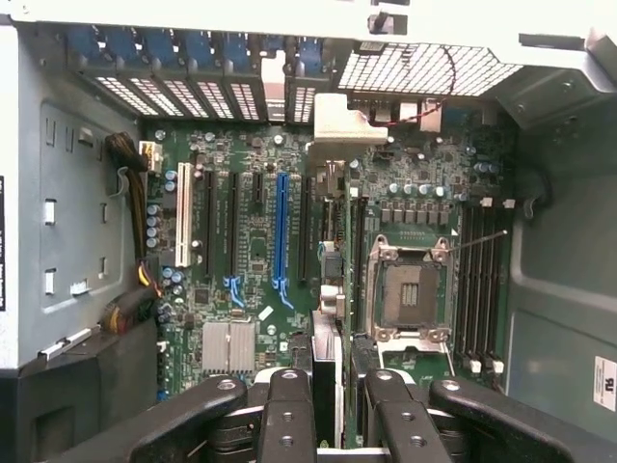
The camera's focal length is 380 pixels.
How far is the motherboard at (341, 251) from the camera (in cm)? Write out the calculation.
Physical size: about 30.7 cm
Opposite edges: (159, 260), (508, 243)
Apparent size = sqrt((508 - 159)^2 + (260 - 243)^2) = 349 px
Depth = focal length * physical size / apparent size = 380 * 30.7 / 349 = 33.4 cm
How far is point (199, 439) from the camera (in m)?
0.091
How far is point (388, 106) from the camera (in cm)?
31.3
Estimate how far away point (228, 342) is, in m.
0.323
